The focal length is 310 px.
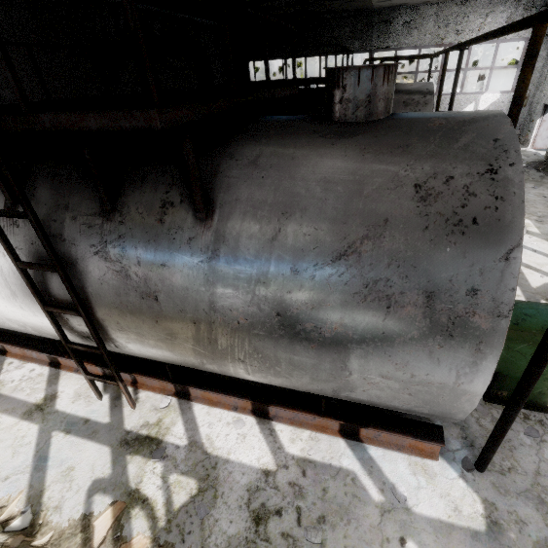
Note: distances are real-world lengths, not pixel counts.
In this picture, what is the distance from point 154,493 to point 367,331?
3.33 meters

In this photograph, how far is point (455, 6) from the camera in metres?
16.2

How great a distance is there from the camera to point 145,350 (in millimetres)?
4024

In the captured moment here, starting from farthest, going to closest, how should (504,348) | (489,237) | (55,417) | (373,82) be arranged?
(55,417), (504,348), (373,82), (489,237)

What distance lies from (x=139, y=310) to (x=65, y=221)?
4.12ft

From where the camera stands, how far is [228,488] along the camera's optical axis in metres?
3.76

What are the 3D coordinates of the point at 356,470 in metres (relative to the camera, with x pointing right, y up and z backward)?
(1.03, -2.45, -3.78)

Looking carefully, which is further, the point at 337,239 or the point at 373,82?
the point at 373,82

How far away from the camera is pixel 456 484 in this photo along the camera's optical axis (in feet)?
11.6

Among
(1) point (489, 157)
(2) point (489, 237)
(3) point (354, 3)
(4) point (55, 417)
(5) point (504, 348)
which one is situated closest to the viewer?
(2) point (489, 237)

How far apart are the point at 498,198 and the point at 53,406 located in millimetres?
6412

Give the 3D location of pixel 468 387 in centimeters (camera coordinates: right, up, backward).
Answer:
(167, -98, -257)

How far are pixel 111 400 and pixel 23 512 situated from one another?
1536mm

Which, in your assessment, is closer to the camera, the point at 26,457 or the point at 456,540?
the point at 456,540

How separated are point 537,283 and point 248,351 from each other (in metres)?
6.97

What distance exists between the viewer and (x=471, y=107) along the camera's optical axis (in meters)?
18.1

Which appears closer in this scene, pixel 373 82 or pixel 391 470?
pixel 373 82

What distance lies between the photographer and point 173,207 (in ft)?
10.3

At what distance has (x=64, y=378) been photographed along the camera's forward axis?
5.50 metres

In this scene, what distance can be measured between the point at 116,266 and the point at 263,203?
1.72 meters

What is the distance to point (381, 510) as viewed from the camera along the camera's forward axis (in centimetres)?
340

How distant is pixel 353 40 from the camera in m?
18.4

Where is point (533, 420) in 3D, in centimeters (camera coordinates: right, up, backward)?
(358, -201, -408)
